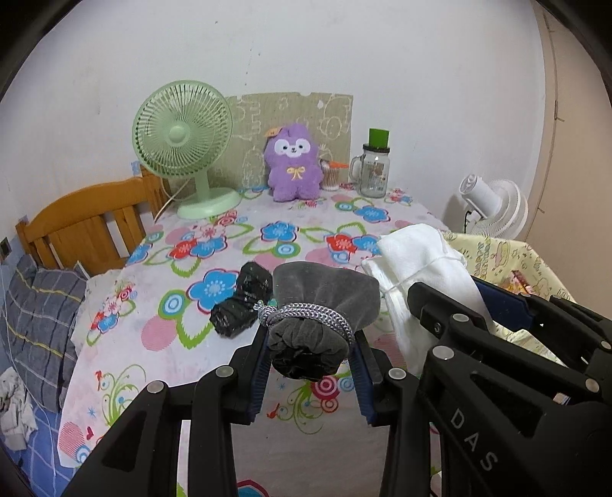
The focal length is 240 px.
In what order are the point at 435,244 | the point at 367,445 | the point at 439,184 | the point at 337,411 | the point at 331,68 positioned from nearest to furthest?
the point at 435,244 → the point at 367,445 → the point at 337,411 → the point at 331,68 → the point at 439,184

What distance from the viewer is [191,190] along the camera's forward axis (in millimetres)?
637

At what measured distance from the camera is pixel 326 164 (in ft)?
2.015

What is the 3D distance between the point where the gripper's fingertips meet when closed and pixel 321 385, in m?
0.123

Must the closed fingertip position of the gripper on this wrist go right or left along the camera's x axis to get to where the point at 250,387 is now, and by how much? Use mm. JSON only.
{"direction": "left", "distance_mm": 19}

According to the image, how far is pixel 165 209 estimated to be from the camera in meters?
0.589

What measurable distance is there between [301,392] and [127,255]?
2.810 feet

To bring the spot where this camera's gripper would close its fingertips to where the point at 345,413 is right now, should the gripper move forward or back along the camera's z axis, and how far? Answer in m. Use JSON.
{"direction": "forward", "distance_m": 0.062}

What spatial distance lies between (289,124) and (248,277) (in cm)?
51.7

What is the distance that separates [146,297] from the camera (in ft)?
1.007

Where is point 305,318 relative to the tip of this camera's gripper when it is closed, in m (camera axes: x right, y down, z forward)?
(-0.001, -0.014, -0.035)

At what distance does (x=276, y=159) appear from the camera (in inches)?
21.77

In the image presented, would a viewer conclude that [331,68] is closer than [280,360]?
No

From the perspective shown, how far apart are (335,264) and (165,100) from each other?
0.457 meters

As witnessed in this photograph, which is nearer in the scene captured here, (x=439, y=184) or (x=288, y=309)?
(x=288, y=309)

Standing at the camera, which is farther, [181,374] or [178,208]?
[178,208]

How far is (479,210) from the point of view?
0.671 metres

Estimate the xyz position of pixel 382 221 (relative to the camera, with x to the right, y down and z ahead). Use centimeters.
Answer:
(16.4, -10.1, 49.9)

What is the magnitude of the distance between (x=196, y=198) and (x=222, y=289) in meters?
0.370

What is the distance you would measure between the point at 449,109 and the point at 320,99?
47.7 cm

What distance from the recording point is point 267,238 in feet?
1.434

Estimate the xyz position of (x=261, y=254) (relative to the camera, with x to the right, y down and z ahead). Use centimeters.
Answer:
(-8.1, -2.1, 39.7)

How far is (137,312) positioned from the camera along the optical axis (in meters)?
0.281

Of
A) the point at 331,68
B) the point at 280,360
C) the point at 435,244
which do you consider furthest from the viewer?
the point at 331,68

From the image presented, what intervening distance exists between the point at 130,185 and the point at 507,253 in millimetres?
929

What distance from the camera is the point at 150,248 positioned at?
0.420m

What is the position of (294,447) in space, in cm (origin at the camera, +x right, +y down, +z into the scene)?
(-1.2, 16.1, 16.6)
